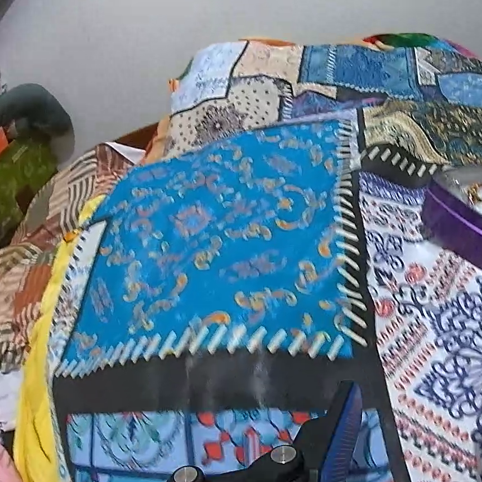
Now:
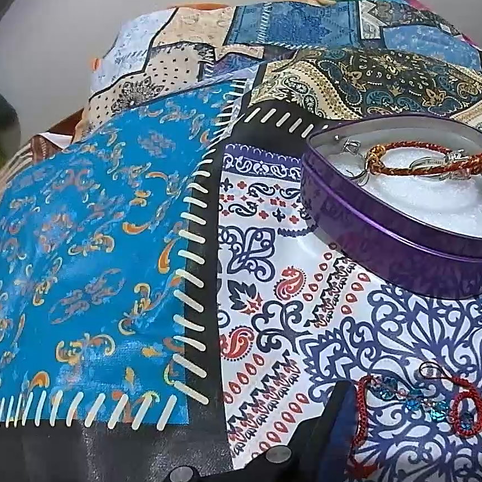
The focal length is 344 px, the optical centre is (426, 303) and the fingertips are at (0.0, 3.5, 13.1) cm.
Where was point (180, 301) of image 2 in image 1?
[342, 276]
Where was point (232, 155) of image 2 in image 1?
[365, 181]
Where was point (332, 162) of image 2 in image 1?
[452, 192]
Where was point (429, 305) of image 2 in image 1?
out of view
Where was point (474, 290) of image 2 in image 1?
out of view
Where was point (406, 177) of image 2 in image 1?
out of view
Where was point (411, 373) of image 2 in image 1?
out of view
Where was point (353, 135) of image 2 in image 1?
[455, 175]
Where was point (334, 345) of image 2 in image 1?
[452, 310]
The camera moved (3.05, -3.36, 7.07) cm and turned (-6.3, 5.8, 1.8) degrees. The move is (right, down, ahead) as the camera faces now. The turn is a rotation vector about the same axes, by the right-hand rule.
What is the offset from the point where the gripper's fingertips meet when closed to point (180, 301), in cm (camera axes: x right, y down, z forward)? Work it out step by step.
In image 1: (342, 276)
Lens distortion: too large to triangulate
Depth by eye: about 11.2 cm
Right of the camera: about -9.9 cm
Down from the camera: about -0.1 cm
Offset = (right, down, depth) - fingertips = (-9.9, -0.1, 11.2) - (0.0, 3.5, 13.1) = (-9.9, -3.6, -1.9) cm
Between the fingers? no
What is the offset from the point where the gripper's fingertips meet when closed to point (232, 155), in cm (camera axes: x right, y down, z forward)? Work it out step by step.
In image 1: (365, 181)
Lens distortion: too large to triangulate
Depth by eye: about 14.5 cm
Right of the camera: about -10.0 cm
Down from the camera: about -7.6 cm
Offset = (right, down, depth) - fingertips = (-10.0, -7.6, 14.5) - (0.0, 3.5, 13.1) = (-10.0, -11.1, 1.4) cm
Between the fingers? no
